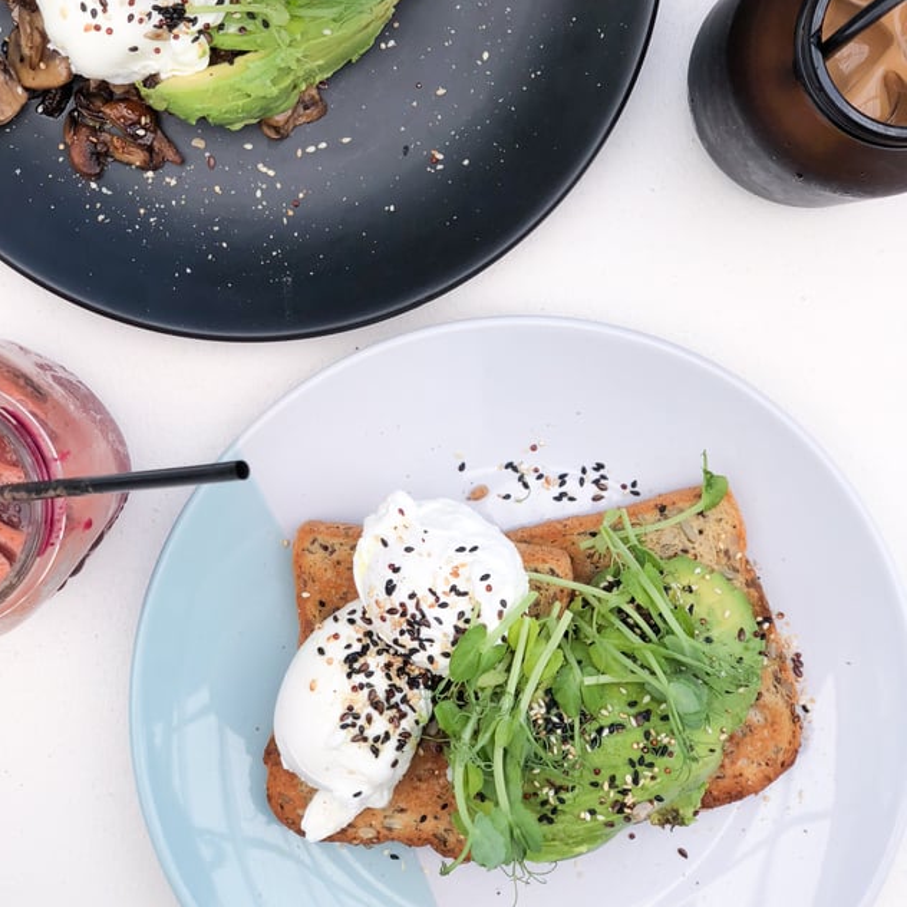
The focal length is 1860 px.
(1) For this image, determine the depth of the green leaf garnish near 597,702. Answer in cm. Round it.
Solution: 61 centimeters
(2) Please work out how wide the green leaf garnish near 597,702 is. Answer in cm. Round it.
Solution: 9 centimeters
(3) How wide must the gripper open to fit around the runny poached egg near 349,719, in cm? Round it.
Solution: 5 centimeters
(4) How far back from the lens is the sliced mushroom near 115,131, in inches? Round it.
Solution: 25 inches
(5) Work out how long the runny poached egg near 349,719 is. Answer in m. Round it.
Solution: 0.08 meters
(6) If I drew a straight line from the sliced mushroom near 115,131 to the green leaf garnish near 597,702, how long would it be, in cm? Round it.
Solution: 25 centimeters
